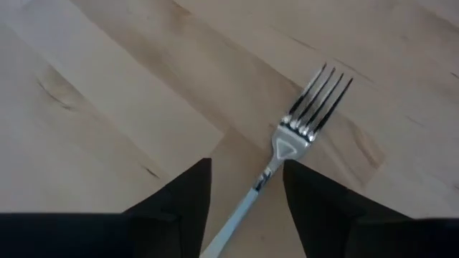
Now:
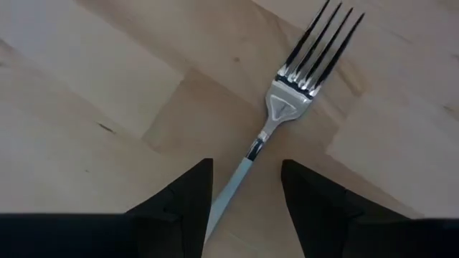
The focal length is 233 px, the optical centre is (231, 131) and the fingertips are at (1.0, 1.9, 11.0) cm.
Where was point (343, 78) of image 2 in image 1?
[360, 147]
